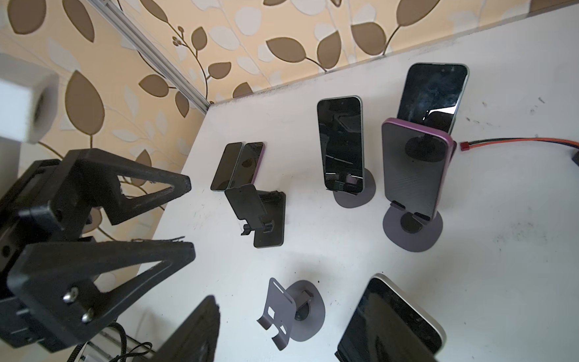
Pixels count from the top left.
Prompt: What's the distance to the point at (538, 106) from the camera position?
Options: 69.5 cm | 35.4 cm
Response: 35.4 cm

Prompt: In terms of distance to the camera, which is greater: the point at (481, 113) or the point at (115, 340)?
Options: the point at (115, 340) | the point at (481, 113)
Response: the point at (115, 340)

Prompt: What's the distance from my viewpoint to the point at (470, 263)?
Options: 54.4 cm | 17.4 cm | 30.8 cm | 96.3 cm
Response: 30.8 cm

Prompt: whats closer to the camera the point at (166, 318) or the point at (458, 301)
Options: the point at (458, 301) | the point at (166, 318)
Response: the point at (458, 301)

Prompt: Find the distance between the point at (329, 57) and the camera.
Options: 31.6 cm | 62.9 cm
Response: 62.9 cm

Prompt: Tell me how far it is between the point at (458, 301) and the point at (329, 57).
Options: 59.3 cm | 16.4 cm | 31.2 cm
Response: 59.3 cm

